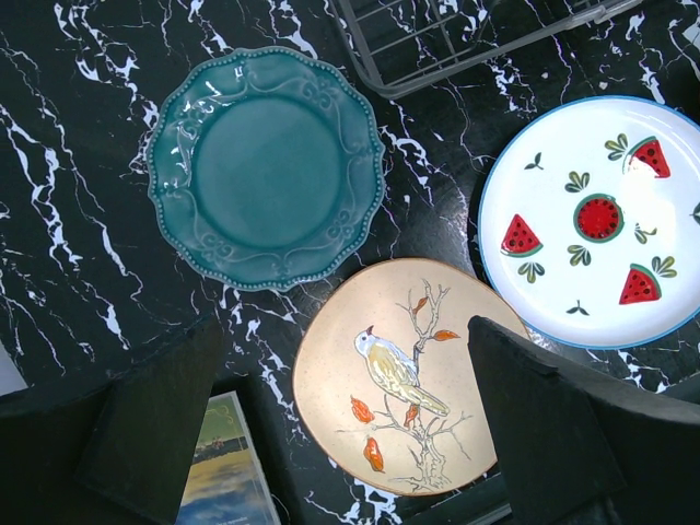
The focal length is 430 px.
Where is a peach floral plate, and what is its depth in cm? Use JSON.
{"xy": [387, 396], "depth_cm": 37.8}
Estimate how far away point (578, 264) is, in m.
0.36
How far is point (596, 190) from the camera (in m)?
0.35
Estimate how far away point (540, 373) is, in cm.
9.3
